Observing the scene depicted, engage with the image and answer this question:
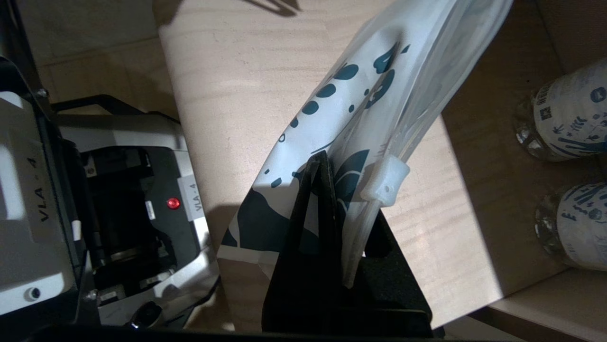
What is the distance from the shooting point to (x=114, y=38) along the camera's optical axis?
0.98 m

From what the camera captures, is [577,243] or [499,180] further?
[499,180]

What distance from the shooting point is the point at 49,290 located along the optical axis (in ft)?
0.85

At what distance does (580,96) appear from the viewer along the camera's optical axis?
0.720ft

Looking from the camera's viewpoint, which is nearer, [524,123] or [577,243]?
[577,243]

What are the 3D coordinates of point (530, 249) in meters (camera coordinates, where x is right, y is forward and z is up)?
(0.194, 0.261, -0.069)

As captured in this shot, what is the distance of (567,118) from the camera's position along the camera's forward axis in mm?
229

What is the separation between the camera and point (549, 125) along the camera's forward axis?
0.24 meters

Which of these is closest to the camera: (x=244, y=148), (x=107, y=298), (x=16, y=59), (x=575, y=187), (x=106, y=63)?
(x=244, y=148)

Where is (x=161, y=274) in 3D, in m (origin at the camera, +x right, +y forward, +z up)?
(-0.327, 0.692, -0.240)

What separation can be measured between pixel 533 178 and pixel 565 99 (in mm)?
76

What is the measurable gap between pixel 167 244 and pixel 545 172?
691 millimetres

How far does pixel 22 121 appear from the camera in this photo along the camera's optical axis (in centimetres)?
28.2

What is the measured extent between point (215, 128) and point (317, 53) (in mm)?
103

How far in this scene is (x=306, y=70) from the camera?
0.25 metres

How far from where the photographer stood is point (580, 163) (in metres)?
0.29

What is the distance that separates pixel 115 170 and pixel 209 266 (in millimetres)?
325

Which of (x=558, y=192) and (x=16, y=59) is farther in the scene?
(x=16, y=59)

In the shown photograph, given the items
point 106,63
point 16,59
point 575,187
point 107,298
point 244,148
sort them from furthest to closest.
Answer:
1. point 106,63
2. point 107,298
3. point 16,59
4. point 575,187
5. point 244,148

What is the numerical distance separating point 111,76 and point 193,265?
70.1cm

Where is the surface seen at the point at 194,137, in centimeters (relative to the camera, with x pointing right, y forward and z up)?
(-8.4, 23.2, 2.4)

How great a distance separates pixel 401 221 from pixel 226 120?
0.16m

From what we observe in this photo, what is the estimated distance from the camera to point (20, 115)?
0.28m
